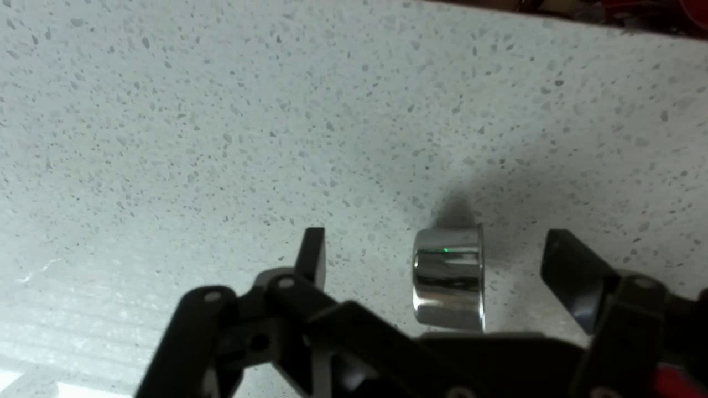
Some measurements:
I want to know how far the surface at x=211, y=252 is from the camera. A rough figure will do.
Answer: 247 mm
Would you say the surface at x=586, y=328 is behind the surface at x=170, y=190, depth-wise, from the camera's view? Return a boolean.
Answer: false
Guess how far the surface at x=16, y=36 is from the lens. A rough figure will do.
Answer: 213 mm
For the log: distance between the surface at x=586, y=328 and the surface at x=211, y=252? A rough figure will do.
Answer: 199 mm
Compute the depth of the surface at x=466, y=130 in camera coordinates. A rough figure will do.
Answer: 200 mm
Give me the direct distance from the surface at x=16, y=36 to the surface at x=672, y=127. A rough figure will do.
Answer: 329 mm
